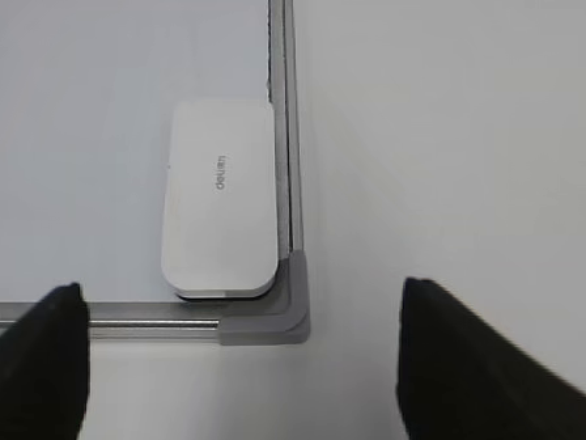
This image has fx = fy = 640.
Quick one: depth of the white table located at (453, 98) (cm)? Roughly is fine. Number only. 41
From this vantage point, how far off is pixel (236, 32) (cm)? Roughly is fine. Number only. 44
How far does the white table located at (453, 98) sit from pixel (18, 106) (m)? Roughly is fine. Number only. 0.28
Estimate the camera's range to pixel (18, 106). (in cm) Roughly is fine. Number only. 40
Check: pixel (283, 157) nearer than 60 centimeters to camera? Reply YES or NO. YES
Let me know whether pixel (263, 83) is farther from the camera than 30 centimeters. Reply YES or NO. YES
